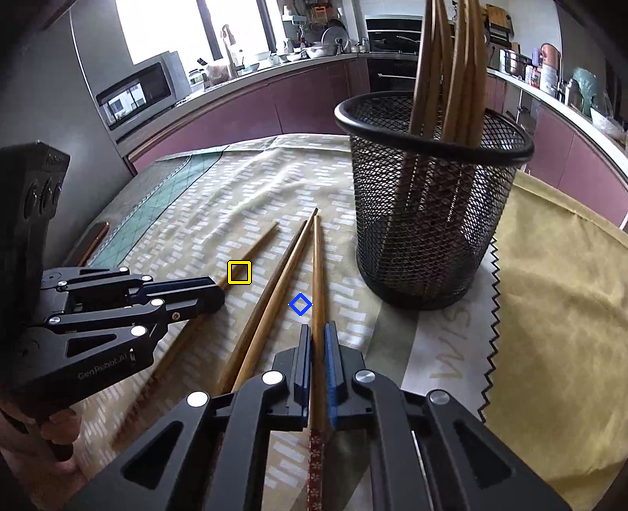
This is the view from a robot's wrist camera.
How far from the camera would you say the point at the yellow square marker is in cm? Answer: about 17.1 cm
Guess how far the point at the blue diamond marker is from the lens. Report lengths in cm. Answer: about 14.6 cm
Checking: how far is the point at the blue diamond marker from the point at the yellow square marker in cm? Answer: about 5.7 cm
